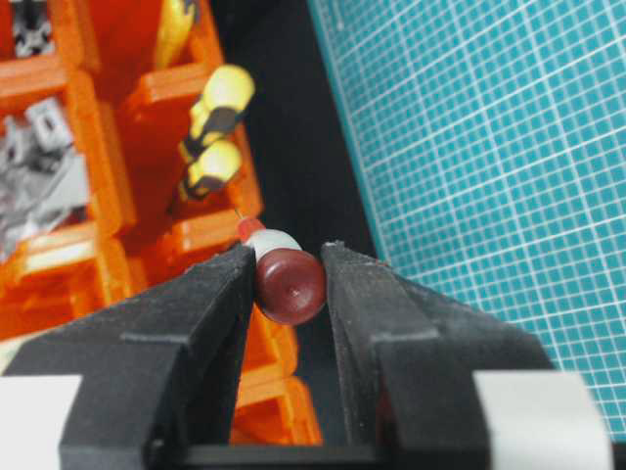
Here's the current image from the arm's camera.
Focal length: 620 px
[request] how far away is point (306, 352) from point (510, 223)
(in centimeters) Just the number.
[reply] 27.7
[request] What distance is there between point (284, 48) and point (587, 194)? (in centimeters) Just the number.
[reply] 33.4
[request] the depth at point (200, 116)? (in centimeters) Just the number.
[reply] 38.1
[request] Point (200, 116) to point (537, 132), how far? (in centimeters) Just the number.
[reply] 21.9
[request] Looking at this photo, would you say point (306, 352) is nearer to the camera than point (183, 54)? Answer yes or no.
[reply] no
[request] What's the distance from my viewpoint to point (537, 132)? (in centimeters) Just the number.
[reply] 40.9
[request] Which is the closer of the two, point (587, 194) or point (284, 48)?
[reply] point (587, 194)
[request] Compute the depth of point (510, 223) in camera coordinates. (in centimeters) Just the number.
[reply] 43.3
